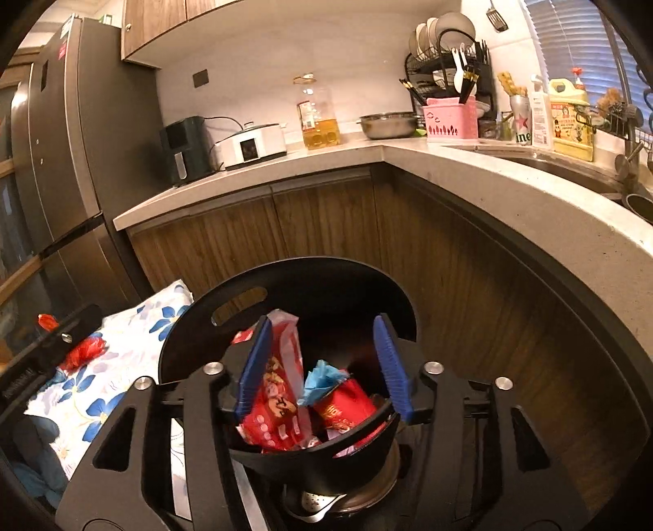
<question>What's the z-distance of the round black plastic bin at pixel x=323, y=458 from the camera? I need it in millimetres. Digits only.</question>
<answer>107</answer>
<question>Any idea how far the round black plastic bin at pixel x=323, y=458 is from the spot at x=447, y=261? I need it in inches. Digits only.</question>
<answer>15.7</answer>
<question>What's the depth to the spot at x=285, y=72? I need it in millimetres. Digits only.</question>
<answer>943</answer>
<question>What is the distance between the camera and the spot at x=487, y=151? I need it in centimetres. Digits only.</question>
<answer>49.3</answer>
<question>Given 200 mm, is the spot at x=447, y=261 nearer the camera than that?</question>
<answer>Nope</answer>
